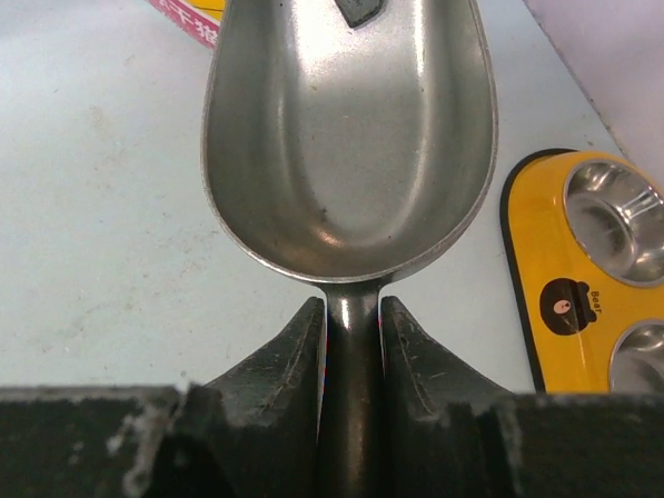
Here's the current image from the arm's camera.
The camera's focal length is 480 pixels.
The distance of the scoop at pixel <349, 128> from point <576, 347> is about 34.1 cm.
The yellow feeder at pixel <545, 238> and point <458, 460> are 43.7 cm apart.
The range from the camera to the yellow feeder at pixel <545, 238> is 44.0 cm.
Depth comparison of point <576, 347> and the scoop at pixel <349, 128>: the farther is point <576, 347>.
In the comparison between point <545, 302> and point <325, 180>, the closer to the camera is point <325, 180>.
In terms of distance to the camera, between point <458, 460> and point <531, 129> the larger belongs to point <531, 129>.
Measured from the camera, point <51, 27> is 42.5 cm away.
